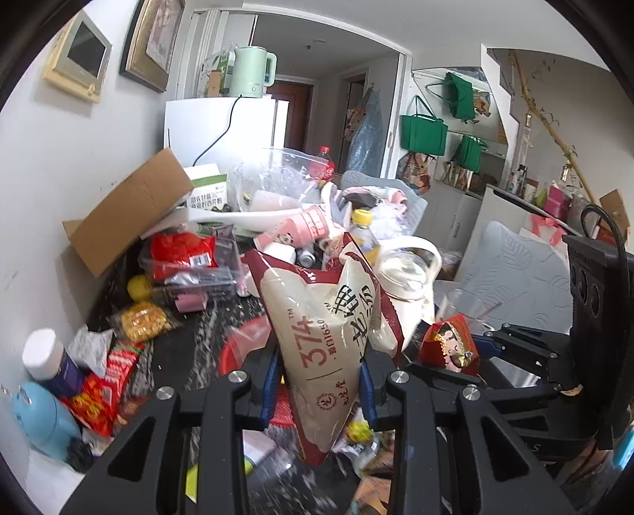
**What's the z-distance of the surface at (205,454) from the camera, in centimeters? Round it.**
I'd estimate 4 centimeters.

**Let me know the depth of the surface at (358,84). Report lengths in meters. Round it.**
Looks like 2.39 meters.

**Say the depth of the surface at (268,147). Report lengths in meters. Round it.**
It's 0.55 meters away.

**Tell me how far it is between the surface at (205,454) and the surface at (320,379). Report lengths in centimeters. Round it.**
Straight line: 5 centimeters.

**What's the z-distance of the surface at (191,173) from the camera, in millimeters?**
The surface at (191,173) sits about 571 millimeters away.

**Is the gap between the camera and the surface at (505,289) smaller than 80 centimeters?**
yes

